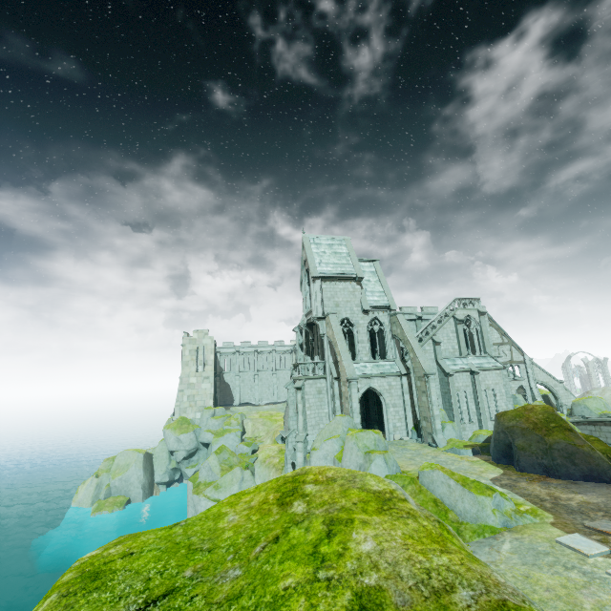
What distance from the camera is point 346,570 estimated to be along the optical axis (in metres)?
1.20

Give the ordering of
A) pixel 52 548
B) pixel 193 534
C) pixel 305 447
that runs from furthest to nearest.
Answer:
pixel 52 548 → pixel 305 447 → pixel 193 534

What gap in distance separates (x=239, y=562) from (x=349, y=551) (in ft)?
1.60

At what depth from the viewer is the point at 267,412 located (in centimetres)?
5309

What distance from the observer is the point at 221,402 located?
58.9 meters

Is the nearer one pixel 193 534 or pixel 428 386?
pixel 193 534

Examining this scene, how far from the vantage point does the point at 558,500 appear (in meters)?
13.7

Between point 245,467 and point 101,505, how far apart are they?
20.8 metres

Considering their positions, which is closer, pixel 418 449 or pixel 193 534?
pixel 193 534

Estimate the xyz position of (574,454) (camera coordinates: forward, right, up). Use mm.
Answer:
(16438, 14460, -8039)

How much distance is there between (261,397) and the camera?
60844mm

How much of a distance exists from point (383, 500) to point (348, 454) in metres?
18.6

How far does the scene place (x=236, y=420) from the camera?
43.7 metres

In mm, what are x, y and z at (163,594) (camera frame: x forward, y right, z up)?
(1248, -579, -1180)

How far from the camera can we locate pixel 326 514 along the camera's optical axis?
1521 millimetres

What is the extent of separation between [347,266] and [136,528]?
121 ft

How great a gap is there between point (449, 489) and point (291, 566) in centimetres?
1540

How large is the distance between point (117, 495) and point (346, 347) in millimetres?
34215

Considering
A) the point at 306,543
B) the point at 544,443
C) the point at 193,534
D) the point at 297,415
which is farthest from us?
the point at 297,415

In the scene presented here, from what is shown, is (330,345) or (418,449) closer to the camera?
(418,449)

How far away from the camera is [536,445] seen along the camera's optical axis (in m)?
17.7

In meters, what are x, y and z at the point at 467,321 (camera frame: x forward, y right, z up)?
(36.91, 19.55, -1.90)

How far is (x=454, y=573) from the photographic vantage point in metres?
1.20
